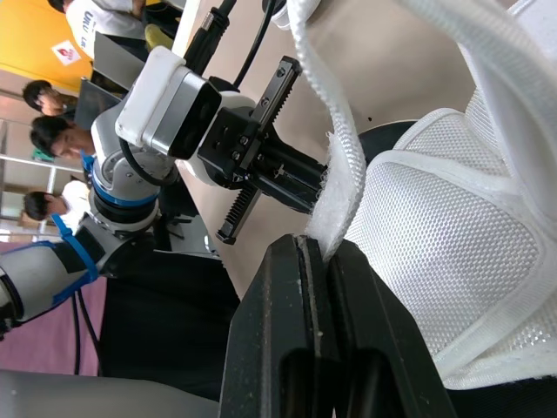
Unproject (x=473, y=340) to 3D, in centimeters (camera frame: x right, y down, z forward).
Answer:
(7.0, 4.7, 12.2)

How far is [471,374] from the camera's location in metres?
0.123

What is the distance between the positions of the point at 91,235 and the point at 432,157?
1.000ft

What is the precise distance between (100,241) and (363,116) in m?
0.266

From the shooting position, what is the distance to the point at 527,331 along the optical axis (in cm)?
11.1

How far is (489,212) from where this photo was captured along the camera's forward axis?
12.5 centimetres

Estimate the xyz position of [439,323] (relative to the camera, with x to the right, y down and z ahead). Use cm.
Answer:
(6.2, 4.4, 13.2)

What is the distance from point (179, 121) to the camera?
15.8cm

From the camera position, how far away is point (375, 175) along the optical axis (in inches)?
7.06

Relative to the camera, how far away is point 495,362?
0.117 meters

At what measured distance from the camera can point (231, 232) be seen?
21.7 centimetres

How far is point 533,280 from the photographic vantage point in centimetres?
11.1

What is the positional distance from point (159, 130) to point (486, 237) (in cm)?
14.4

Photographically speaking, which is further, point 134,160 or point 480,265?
point 134,160

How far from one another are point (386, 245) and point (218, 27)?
14.1cm

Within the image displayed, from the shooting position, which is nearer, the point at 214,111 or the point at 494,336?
the point at 494,336

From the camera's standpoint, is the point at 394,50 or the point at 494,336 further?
the point at 394,50
